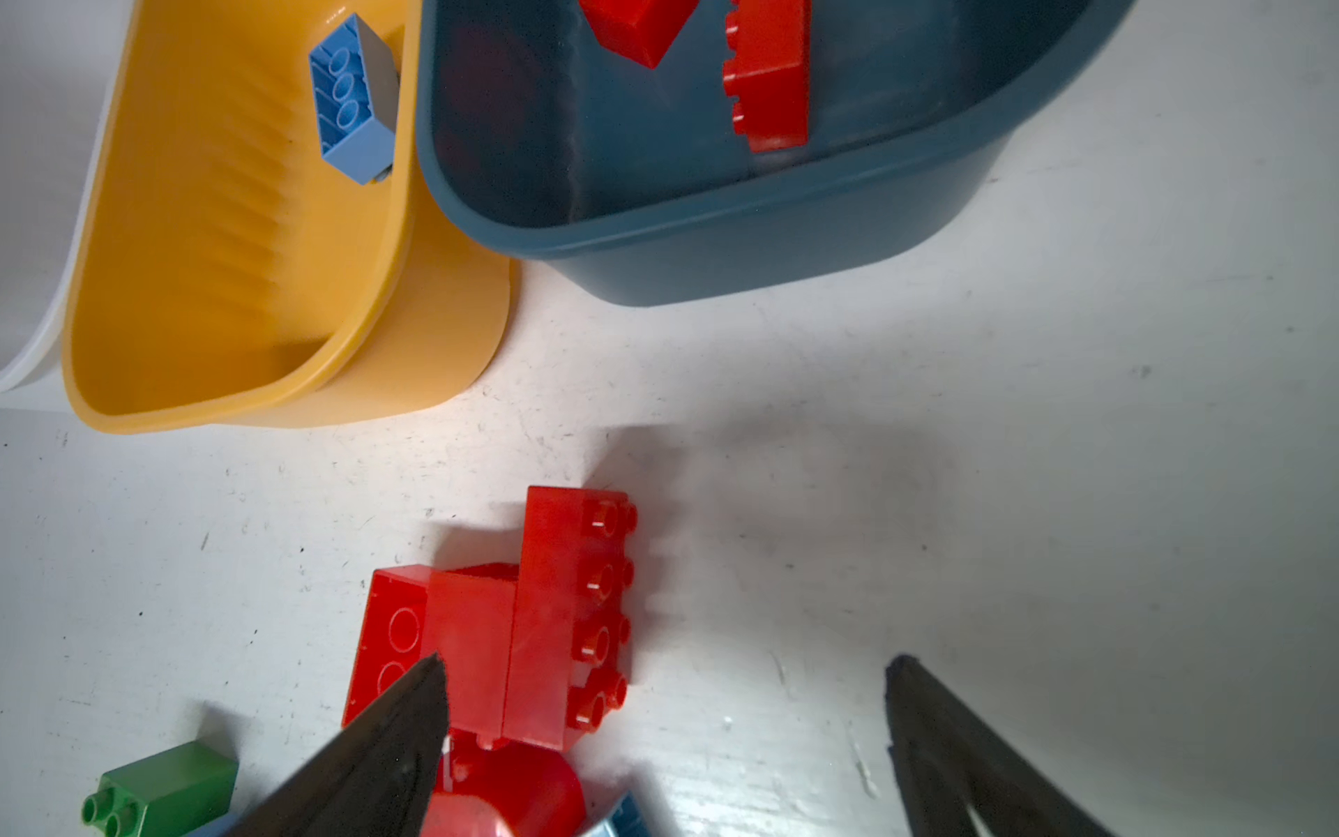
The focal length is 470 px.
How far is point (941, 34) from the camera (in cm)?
14.9
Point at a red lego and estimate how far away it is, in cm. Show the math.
Location: (764, 74)
Endpoints: (722, 76), (809, 76)
Apparent size = 809 - 722 = 87 px
Real size ~ 2.5 cm
Distance = focal length * real size / apparent size = 470 * 2.5 / 87 = 13.5 cm
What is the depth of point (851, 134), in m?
0.15
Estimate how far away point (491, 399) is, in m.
0.19
